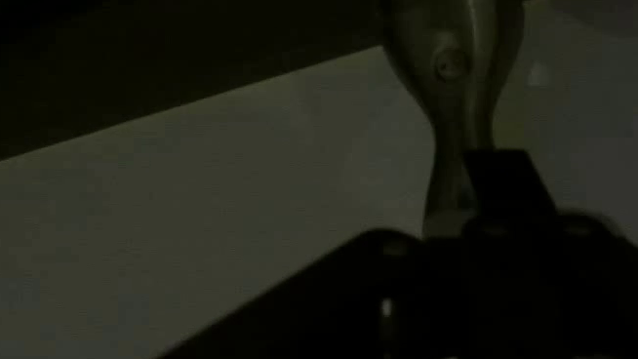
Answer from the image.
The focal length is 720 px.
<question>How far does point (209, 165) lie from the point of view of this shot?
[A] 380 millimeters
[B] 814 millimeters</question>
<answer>[A]</answer>
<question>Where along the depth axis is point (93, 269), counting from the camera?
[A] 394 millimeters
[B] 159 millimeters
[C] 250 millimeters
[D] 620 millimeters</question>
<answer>[A]</answer>
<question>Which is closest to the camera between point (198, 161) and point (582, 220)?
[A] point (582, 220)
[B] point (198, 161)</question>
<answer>[A]</answer>
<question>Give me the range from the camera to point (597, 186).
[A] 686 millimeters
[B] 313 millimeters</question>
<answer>[B]</answer>
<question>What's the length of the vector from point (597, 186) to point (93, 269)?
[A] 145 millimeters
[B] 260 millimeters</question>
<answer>[B]</answer>
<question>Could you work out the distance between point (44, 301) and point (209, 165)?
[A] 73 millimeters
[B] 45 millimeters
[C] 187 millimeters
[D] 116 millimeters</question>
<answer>[D]</answer>
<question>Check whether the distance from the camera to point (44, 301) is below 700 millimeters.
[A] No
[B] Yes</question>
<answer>[B]</answer>
